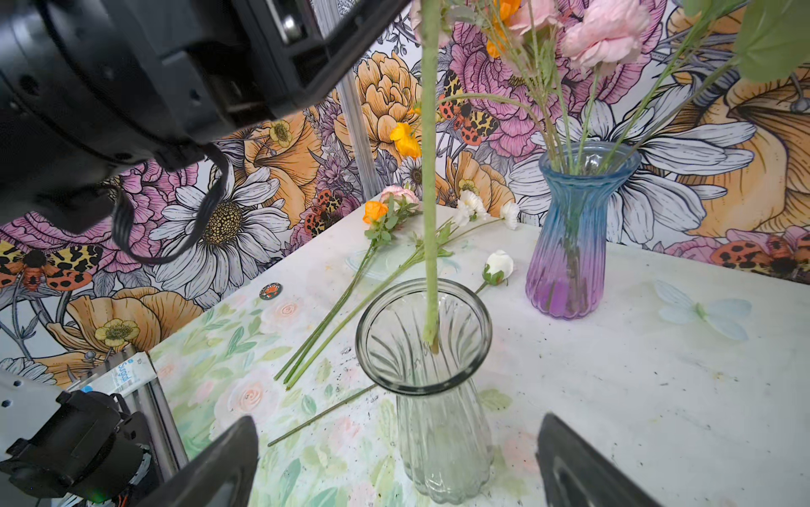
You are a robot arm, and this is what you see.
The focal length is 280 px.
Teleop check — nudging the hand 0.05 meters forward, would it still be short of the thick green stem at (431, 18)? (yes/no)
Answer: Yes.
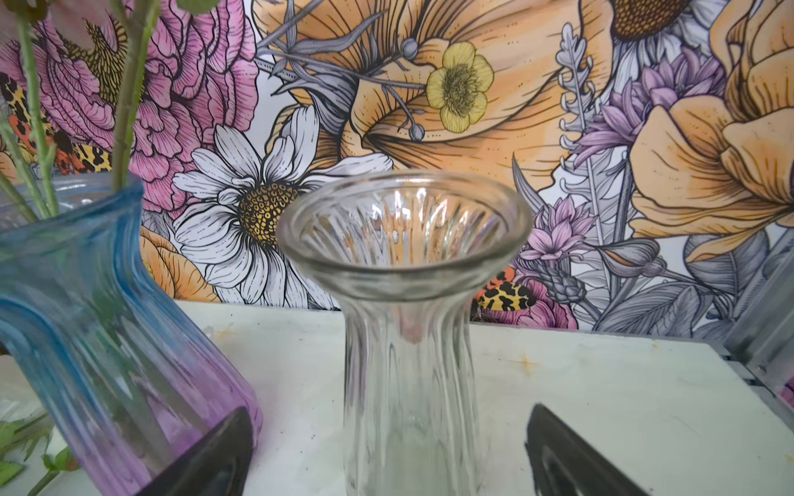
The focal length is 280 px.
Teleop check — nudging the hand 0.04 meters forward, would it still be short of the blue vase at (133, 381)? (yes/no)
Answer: Yes.
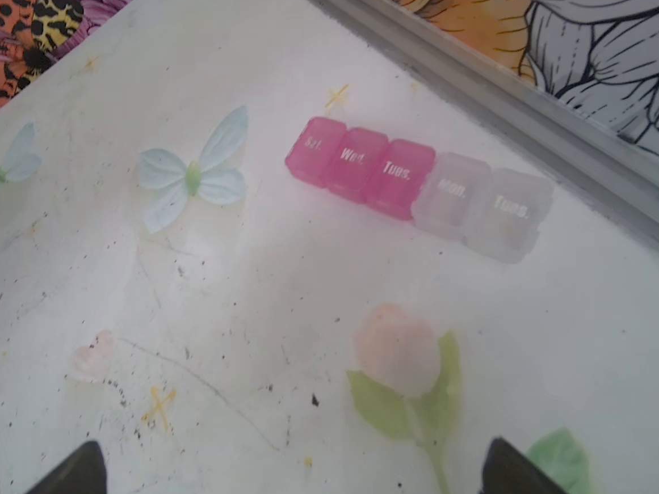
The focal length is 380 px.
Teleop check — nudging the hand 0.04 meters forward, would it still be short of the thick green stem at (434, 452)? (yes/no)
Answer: Yes.
